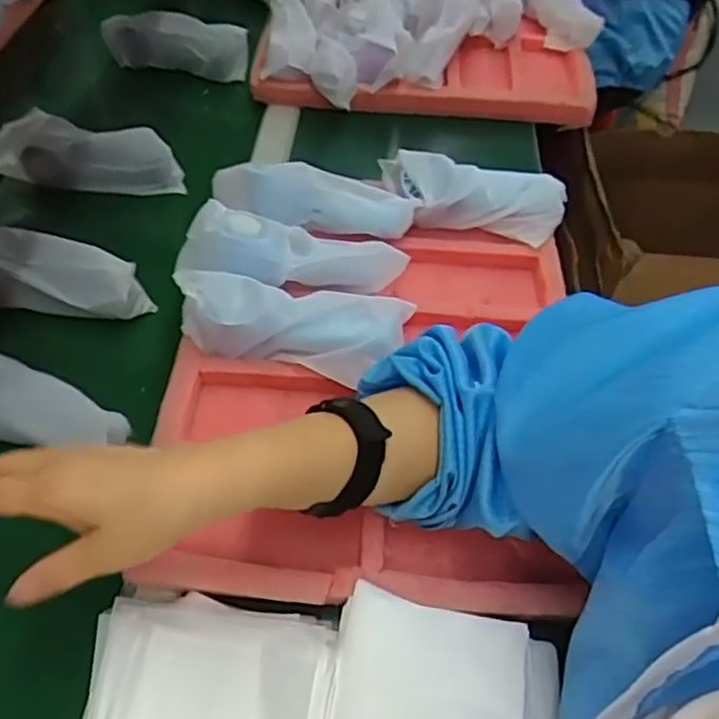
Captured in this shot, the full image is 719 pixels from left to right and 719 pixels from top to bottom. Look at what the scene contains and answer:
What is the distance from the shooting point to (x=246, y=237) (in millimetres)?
548

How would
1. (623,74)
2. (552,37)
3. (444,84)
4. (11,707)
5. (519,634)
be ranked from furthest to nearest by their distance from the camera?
(623,74)
(552,37)
(444,84)
(11,707)
(519,634)

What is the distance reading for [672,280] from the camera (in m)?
1.077

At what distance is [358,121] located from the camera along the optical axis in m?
0.847

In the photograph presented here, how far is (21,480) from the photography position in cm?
35.3

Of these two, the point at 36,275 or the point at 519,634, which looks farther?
the point at 36,275

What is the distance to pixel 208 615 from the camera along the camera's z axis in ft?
1.376

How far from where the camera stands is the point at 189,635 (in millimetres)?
409

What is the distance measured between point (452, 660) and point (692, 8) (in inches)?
63.54

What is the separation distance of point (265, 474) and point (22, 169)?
0.539 metres

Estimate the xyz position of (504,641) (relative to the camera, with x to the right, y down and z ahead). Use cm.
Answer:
(9.1, 17.8, 40.9)

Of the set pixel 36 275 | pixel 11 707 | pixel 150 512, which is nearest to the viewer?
pixel 150 512

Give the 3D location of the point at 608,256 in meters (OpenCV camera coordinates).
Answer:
(0.406, -0.167, 1.058)

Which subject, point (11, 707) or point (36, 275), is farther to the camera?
point (36, 275)

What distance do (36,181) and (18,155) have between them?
36 millimetres

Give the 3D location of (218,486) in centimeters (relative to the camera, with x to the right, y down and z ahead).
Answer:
(-7.7, 6.9, 35.3)

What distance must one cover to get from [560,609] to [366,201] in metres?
0.388

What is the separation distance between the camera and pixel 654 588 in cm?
28.8

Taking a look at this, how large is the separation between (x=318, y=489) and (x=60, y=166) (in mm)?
512

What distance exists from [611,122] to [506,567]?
1316 mm

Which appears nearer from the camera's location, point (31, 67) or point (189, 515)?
point (189, 515)

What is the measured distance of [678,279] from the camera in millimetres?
1081

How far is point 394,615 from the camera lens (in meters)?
0.413
